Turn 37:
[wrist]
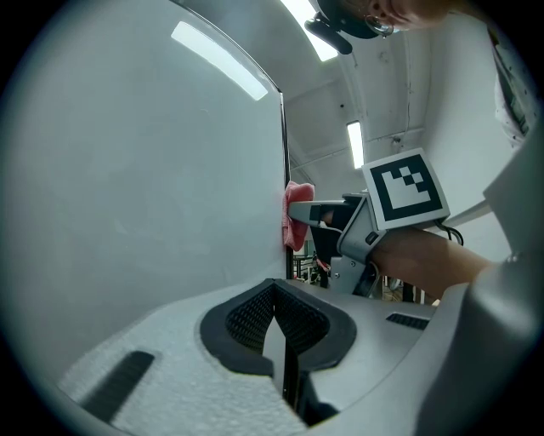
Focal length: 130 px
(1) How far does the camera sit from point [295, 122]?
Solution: 200.7 centimetres.
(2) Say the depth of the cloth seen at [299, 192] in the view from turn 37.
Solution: 20.1 centimetres.
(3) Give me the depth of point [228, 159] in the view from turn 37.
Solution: 14.7 centimetres.
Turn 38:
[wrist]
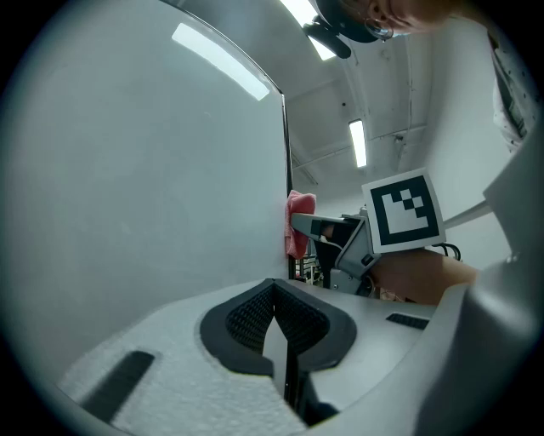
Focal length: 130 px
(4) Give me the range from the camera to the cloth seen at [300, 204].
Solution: 20.2 centimetres.
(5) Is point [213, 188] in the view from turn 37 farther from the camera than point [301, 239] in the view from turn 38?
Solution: No.
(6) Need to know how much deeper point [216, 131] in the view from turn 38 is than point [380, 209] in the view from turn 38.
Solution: 3.9 centimetres.
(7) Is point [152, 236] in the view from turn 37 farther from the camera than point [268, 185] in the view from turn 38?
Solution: No.
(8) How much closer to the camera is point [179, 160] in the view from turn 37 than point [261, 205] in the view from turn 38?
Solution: 7.9 centimetres.
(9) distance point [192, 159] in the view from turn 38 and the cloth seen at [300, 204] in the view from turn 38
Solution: 16.0 centimetres.
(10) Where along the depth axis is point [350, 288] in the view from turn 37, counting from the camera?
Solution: 11.3 centimetres.
